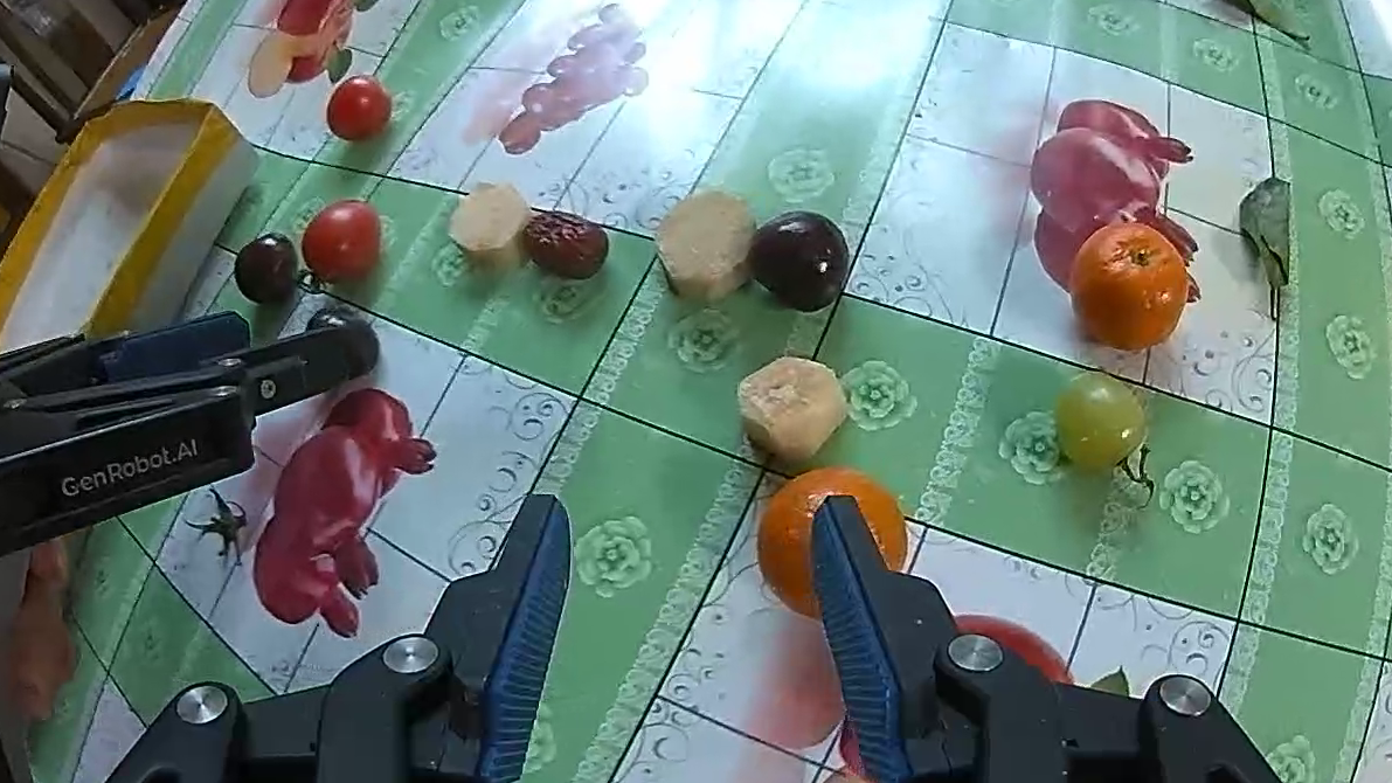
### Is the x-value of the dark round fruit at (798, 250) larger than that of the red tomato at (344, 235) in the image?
Yes.

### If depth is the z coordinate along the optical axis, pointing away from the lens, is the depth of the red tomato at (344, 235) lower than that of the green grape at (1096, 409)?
No.

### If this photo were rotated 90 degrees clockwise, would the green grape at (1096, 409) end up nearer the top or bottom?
Bottom.

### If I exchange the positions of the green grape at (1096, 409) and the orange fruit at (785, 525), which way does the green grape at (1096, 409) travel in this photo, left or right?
Left.

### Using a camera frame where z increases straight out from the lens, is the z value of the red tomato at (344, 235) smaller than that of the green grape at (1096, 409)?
No.

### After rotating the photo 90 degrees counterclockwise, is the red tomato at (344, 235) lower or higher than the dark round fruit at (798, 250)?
Lower.

